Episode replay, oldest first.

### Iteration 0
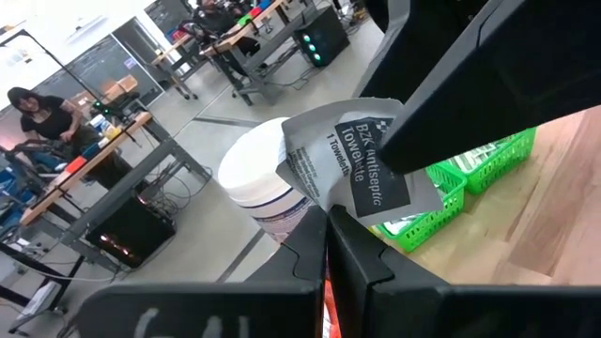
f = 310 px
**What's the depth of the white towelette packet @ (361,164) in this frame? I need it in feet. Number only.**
0.3

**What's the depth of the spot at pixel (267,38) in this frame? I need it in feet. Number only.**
11.8

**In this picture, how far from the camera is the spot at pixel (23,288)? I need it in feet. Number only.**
10.7


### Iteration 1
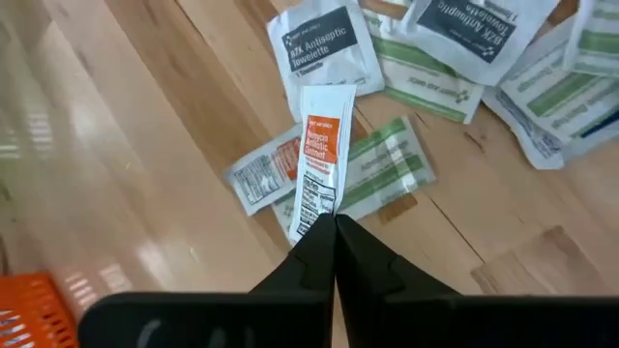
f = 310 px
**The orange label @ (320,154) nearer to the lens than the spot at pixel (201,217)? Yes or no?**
Yes.


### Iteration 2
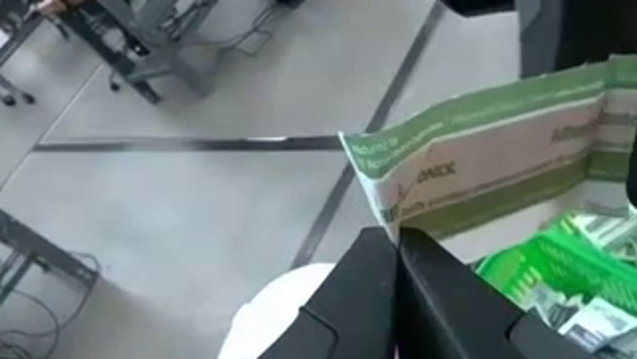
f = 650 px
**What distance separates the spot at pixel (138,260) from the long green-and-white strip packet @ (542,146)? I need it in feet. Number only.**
9.6

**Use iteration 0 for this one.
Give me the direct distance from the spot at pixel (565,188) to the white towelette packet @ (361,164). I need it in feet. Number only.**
1.2

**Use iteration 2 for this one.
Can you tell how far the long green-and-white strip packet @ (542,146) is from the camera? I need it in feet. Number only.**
0.4


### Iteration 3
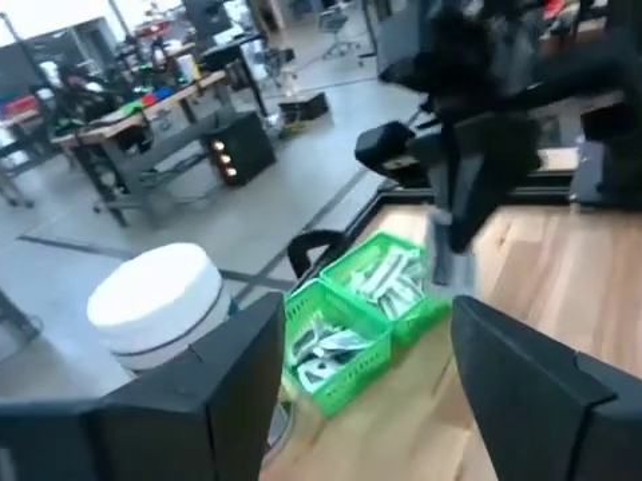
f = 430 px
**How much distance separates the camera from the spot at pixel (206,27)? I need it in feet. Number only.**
12.6

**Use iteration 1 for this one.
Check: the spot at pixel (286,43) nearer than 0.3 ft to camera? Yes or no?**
No.

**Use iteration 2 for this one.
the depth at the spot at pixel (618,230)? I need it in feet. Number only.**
1.4

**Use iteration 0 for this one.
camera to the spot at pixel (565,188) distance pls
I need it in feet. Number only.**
1.1

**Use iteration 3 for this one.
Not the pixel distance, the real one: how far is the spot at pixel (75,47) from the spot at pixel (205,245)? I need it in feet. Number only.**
9.6

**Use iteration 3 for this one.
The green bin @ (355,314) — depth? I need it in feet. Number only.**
1.6

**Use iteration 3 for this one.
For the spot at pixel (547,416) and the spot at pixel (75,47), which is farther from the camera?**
spot at pixel (75,47)

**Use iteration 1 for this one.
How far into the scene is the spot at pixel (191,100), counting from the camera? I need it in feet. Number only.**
0.6

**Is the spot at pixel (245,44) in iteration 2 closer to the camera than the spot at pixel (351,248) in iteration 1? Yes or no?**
No.

